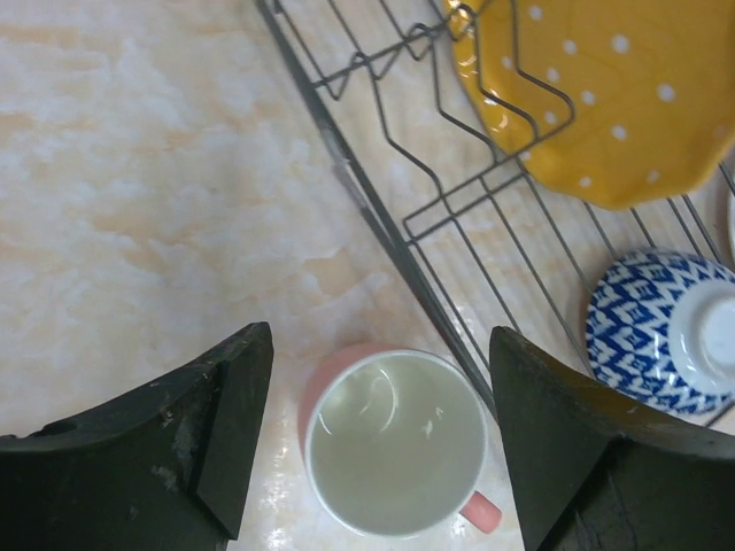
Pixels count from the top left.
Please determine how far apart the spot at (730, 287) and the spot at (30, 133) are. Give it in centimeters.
41.8 centimeters
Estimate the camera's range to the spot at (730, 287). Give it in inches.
11.5 inches
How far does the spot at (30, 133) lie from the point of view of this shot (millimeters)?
281 millimeters
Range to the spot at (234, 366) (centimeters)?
11.3 centimeters
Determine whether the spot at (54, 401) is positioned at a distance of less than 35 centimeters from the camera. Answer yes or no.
yes
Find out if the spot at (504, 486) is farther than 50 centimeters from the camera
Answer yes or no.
no
